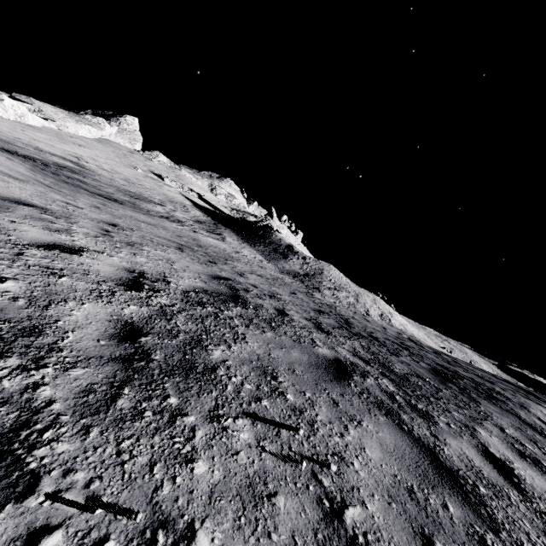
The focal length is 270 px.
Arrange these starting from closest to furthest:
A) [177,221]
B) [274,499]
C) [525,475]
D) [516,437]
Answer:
[274,499]
[525,475]
[516,437]
[177,221]

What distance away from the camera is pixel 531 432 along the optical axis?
4625 millimetres

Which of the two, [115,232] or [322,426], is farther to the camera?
[115,232]

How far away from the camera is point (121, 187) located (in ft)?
73.6

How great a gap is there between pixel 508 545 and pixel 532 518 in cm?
81

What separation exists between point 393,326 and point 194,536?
74.5ft

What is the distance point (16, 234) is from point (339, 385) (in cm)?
434

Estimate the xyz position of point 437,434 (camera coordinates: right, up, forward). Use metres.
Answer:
(1.85, -1.83, 3.08)

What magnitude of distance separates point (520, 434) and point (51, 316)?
6387 mm

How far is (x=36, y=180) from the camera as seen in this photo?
7.63m

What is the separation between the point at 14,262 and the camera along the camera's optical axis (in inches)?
106

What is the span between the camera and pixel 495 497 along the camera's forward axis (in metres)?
2.37

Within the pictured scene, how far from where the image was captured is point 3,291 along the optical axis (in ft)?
7.18

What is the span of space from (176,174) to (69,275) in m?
46.4

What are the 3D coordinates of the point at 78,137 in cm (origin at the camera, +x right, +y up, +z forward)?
(-2127, 1482, 2992)

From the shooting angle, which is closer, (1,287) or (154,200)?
(1,287)

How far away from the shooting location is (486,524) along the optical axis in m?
1.98

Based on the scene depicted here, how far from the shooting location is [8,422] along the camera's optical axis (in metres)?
1.29

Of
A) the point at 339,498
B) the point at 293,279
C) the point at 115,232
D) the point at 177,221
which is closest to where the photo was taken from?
the point at 339,498

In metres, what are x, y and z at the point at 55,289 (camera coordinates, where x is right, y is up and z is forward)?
(-2.07, -0.16, 2.60)

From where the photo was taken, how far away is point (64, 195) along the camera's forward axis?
7641mm

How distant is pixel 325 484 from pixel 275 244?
26683mm

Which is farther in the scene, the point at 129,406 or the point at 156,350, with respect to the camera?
the point at 156,350
